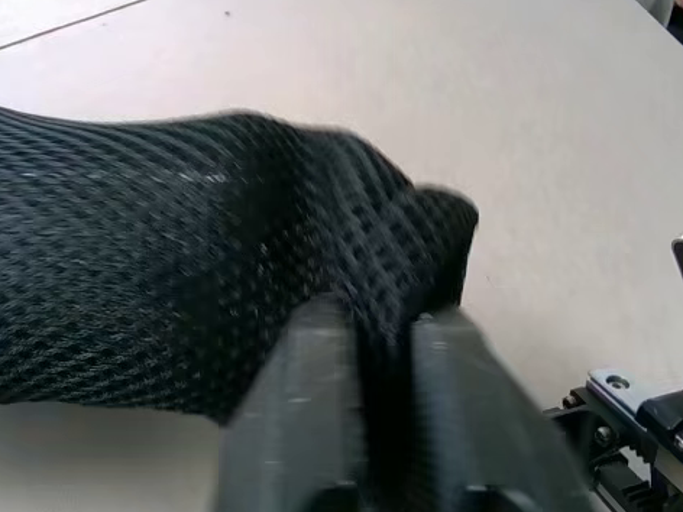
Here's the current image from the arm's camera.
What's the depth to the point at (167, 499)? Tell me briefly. The camera is 139 mm from the point at (167, 499).
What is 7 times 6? Seven times six is 42.
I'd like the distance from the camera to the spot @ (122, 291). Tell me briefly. 100 mm.
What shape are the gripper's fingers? They look like long wedges that narrow toward their tips.
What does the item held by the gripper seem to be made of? Woven mesh fabric
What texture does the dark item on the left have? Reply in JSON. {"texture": "mesh-like weave"}
